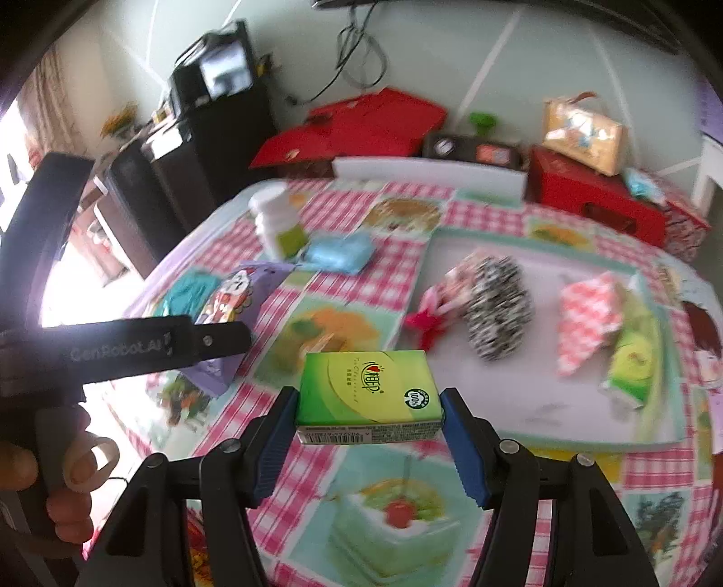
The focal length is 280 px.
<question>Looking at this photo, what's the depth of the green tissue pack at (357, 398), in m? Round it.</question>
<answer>About 0.11 m.</answer>
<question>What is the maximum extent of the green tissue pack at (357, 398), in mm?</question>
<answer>About 58 mm.</answer>
